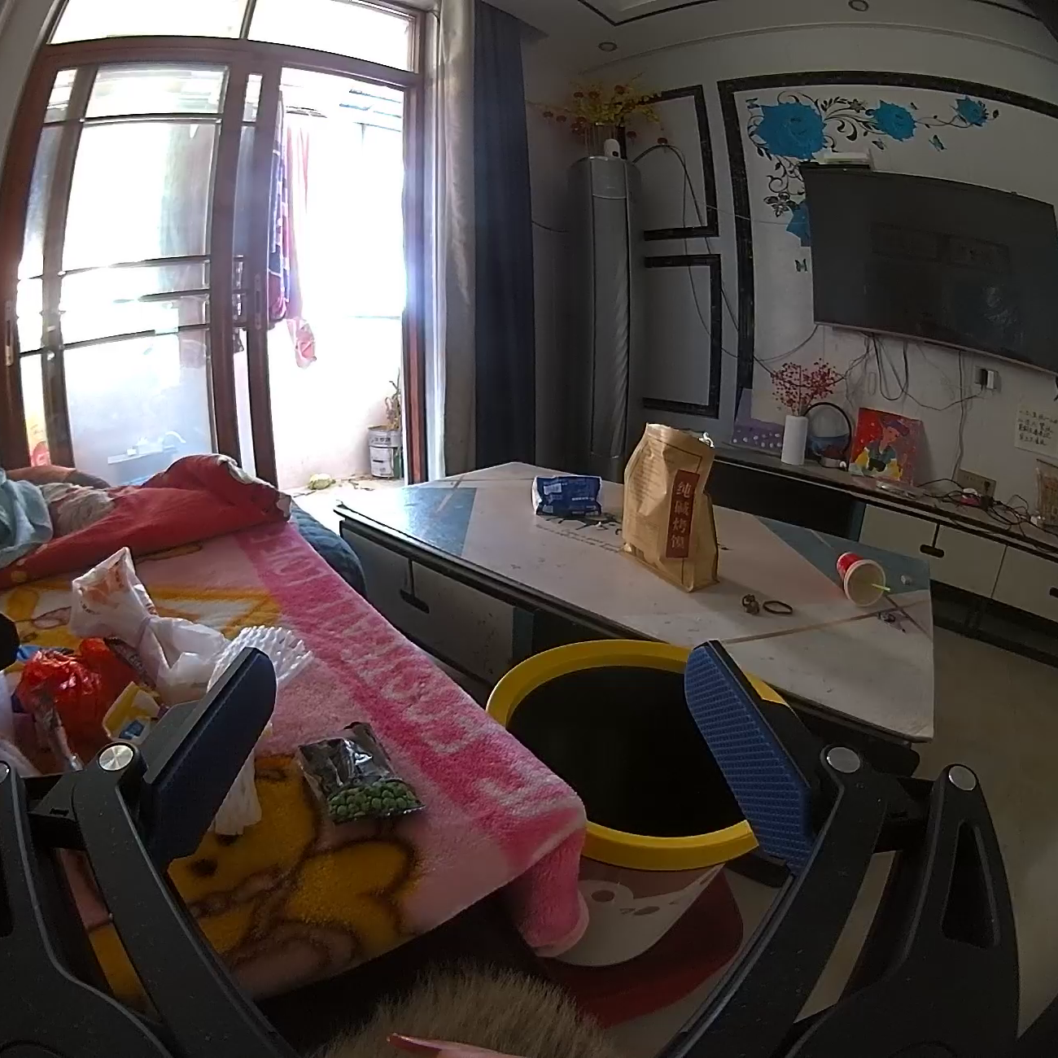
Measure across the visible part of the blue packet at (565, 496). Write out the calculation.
Actual size: about 14.8 cm
Endpoints: (535, 496), (598, 496)
Apparent size = 598 - 535 = 63 px
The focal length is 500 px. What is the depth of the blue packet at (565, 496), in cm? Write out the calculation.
Distance = focal length * actual size / apparent size = 500 * 14.8 / 63 = 117.5 cm
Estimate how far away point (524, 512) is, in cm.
116.2
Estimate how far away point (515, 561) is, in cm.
89.7
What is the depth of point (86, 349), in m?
1.25
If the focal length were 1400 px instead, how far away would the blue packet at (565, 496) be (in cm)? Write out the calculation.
Distance = focal length * actual size / apparent size = 1400 * 14.8 / 63 = 328.9 cm
